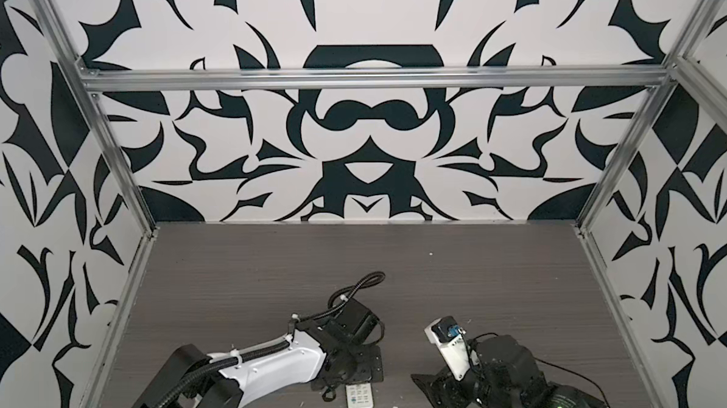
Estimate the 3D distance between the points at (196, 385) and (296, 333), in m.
0.160
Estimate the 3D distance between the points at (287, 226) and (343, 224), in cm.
15.3
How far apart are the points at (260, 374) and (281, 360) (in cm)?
4.2
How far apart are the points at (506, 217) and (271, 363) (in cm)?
92.3
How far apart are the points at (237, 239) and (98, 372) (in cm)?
45.7
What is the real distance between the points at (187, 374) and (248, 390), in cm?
7.2
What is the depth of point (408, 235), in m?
1.239
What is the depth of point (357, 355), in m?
0.838
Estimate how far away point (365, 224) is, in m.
1.257
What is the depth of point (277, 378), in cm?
57.1
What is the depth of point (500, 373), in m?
0.603
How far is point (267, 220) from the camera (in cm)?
125.8
